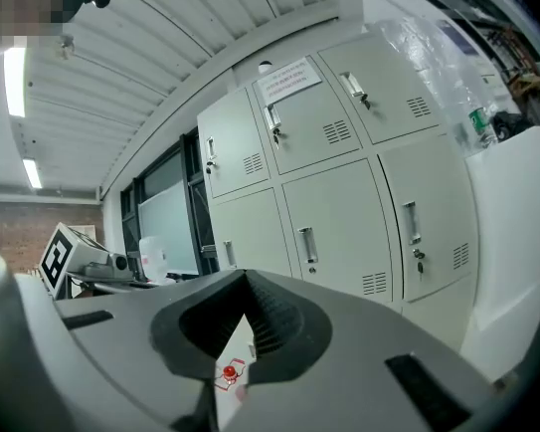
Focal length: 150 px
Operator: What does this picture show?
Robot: It shows a fisheye view over a grey gripper-like device toward a bank of pale metal lockers in an indoor room.
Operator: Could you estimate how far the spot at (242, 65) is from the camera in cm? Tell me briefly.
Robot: Depth: 97.9 cm.
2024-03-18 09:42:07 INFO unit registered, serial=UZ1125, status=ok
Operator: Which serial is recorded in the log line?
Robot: UZ1125
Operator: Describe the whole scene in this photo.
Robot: A wide-angle, distorted view shows a bank of pale grey metal lockers with handles, vents and keys, under a white ribbed ceiling with strip lights. In the foreground is a grey device with a dark recess and a pale pointed piece with red markings. To the left are a dark-framed window, a brick wall and a white box with a black-and-white marker, and clear plastic hangs at the right.
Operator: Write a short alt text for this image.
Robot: Pale metal lockers seen from a wide-angle camera above a grey device.
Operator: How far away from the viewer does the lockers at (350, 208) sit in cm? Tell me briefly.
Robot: Around 40.5 cm.
